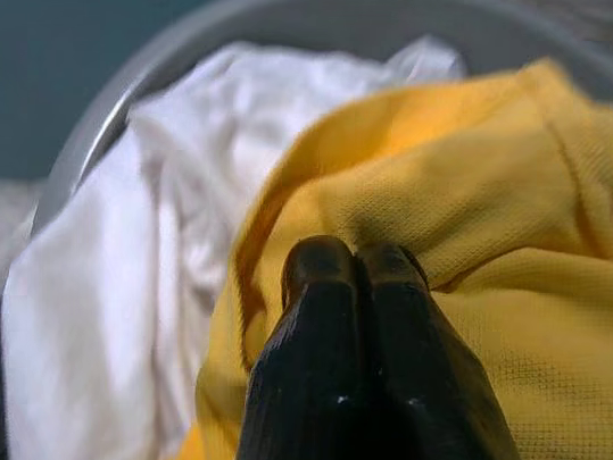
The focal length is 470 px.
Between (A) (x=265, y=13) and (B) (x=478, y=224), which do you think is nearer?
(B) (x=478, y=224)

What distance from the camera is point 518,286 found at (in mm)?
102

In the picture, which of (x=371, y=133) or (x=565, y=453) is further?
(x=371, y=133)

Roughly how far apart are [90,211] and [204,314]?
5.0cm

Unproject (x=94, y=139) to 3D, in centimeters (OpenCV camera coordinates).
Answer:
(-7.3, -3.1, 16.1)

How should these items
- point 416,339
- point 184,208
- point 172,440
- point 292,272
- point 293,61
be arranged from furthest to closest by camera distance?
1. point 293,61
2. point 184,208
3. point 172,440
4. point 292,272
5. point 416,339

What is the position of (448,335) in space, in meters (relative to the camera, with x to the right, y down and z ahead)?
(0.021, 0.015, 0.066)

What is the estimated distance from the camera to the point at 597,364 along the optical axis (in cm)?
8.4

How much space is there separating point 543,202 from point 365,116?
5.5 centimetres

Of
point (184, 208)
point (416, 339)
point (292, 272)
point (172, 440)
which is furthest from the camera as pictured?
point (184, 208)

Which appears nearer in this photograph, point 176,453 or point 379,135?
point 176,453

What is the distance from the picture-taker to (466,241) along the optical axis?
0.334 feet

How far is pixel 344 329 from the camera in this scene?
64 millimetres

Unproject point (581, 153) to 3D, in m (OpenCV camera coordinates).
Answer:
(0.065, -0.018, 0.107)

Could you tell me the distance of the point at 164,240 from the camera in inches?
5.73

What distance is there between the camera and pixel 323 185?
0.355 ft

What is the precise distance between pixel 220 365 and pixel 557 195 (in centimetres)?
8.5

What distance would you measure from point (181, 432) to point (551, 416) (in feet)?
0.275

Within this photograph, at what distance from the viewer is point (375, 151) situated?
0.448 ft

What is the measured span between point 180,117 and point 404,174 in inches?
3.82

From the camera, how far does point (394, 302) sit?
0.232ft

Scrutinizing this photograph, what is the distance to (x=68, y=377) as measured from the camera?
113 mm

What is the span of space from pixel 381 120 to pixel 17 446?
125 mm
